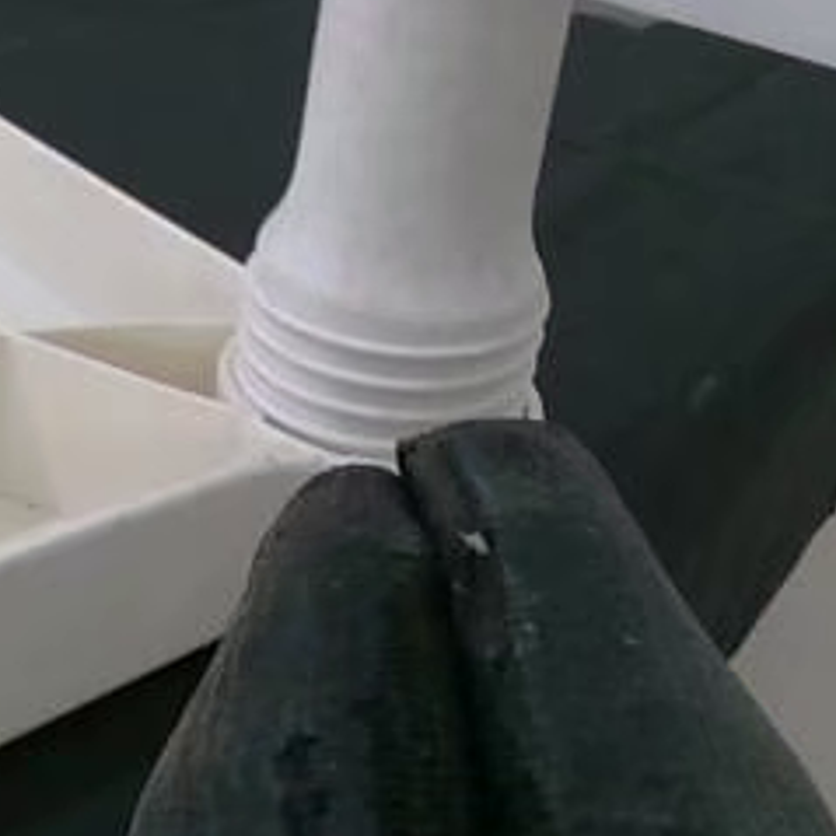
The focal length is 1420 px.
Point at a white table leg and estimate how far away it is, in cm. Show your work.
Pixel: (397, 295)
Edge pixels: (324, 12), (562, 54)
Size in pixels = √((562 - 324)² + (54 - 12)²) = 242 px
Real size ≈ 3.9 cm
Distance = focal length × real size / size in pixels = 1420 × 3.9 / 242 = 22.9 cm
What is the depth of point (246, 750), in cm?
6.5
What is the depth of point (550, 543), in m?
0.076
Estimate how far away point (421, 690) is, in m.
0.069
